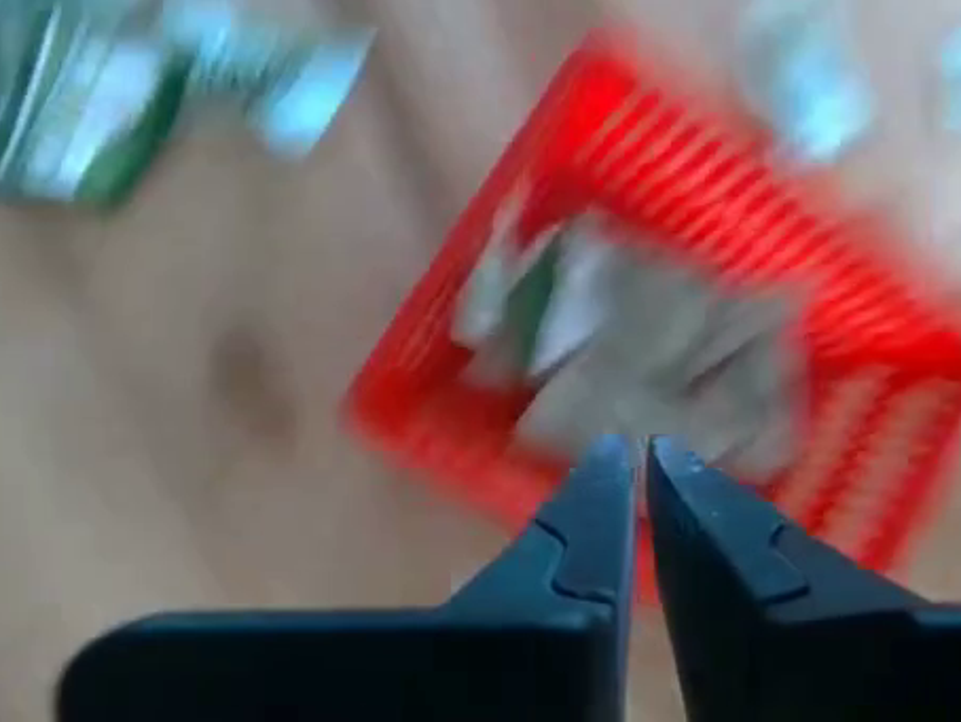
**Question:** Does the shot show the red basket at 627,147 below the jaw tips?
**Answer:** No.

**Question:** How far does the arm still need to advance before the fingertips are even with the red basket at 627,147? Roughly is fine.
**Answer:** 11cm.

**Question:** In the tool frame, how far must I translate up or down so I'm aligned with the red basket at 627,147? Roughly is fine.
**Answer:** Up by 4cm.

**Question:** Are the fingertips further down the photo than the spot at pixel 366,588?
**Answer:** No.

